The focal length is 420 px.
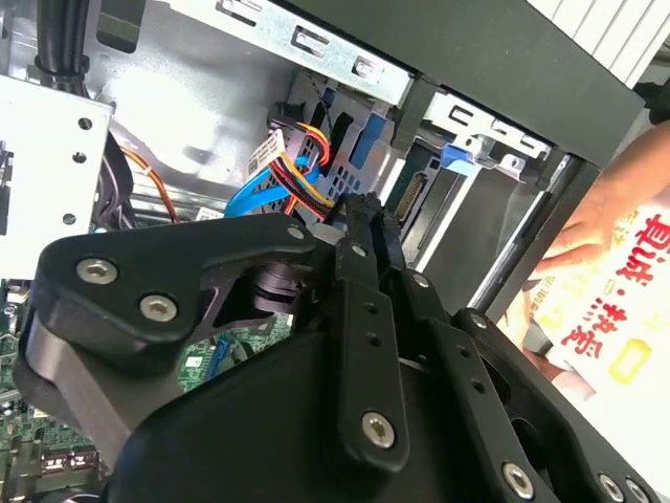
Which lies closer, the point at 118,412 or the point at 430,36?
the point at 118,412

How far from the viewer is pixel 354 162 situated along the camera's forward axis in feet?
0.715

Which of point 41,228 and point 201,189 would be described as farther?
point 201,189

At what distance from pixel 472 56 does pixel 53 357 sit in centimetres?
14.8

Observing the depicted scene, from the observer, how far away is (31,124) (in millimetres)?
108

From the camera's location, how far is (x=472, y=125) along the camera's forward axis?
0.542 ft

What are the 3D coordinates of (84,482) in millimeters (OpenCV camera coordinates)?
(-204, 191, 336)

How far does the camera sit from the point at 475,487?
0.064 meters

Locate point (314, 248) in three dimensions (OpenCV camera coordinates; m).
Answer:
(-0.005, 0.000, 0.118)

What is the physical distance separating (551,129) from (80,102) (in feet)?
0.582

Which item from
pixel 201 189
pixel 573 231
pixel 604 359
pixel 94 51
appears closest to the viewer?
pixel 94 51

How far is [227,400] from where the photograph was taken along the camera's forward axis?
0.065 m

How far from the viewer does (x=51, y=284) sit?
6.4cm

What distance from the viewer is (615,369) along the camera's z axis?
0.591 meters

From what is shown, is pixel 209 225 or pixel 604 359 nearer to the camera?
pixel 209 225

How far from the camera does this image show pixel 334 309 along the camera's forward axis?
9.1cm

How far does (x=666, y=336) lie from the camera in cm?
55.2

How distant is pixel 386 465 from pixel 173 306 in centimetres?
4.3

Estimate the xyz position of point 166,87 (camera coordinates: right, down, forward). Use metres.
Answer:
(-0.105, -0.103, 0.262)

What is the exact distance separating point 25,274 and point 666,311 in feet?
2.287

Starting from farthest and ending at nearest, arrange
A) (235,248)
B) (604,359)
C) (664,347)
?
(604,359) → (664,347) → (235,248)

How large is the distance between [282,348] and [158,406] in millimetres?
24

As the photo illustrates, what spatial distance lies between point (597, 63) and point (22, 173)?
211 mm
